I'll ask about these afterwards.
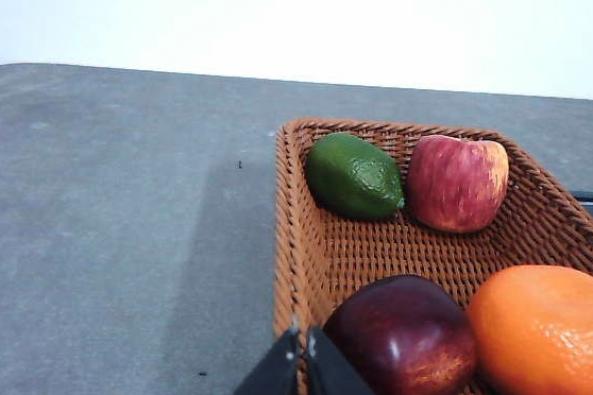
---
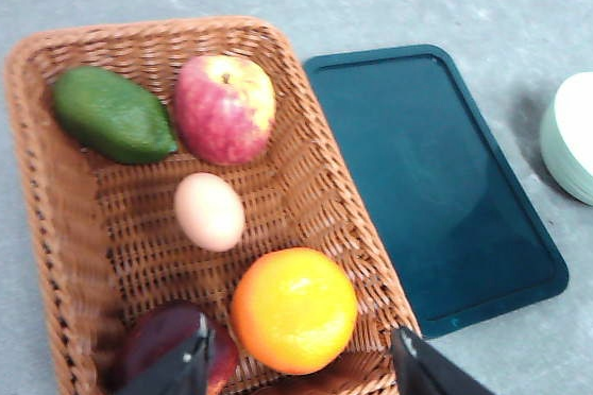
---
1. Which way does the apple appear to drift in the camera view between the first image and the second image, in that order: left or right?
left
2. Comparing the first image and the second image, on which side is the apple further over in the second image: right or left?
left
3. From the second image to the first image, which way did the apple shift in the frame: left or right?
right
